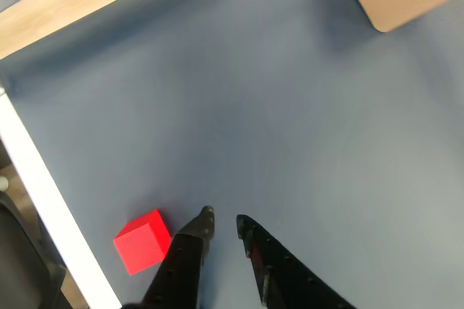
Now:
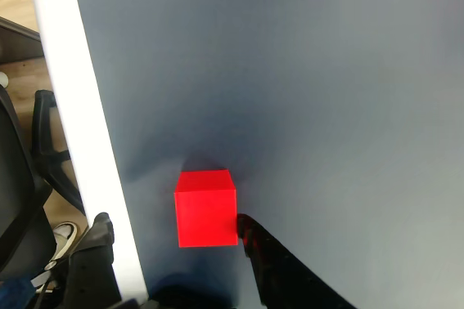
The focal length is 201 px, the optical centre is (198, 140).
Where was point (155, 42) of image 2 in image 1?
[88, 127]
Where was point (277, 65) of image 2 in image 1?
[169, 115]
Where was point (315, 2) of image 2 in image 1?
[175, 71]
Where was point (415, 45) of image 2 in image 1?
[252, 70]
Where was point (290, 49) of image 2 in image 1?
[172, 102]
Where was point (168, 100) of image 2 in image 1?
[110, 159]
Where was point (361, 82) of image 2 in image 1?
[228, 105]
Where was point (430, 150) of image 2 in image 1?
[303, 131]
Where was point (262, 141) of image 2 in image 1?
[182, 165]
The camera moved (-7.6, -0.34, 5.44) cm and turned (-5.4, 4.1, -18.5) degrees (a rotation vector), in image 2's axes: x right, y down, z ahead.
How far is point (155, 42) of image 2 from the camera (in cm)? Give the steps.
Same point in image 1: (88, 127)
Lens distortion: small
Corrected for the turn = (88, 127) rotated by (5.4, -4.1, 18.5) degrees = (80, 68)
Shift in x = 80 − 155 = -75 px
Pixels from centre = 80 − 198 = -118 px
Depth = (focal length × move right − pixels from centre × move ahead) / shift = (201 × (-7.6) − (-118) × 5.44) / (-75) = (-1527.6 − (-641.92)) / (-75) = -885.68 / (-75) = 11.8 cm
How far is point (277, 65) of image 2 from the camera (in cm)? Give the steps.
Same point in image 1: (169, 115)
Lens distortion: small
Corrected for the turn = (169, 115) rotated by (5.4, -4.1, 18.5) degrees = (167, 85)
Shift in x = 167 − 277 = -110 px
Pixels from centre = 167 − 198 = -31 px
Depth = (focal length × move right − pixels from centre × move ahead) / shift = (201 × (-7.6) − (-31) × 5.44) / (-110) = (-1527.6 − (-168.64)) / (-110) = -1358.96 / (-110) = 12.4 cm
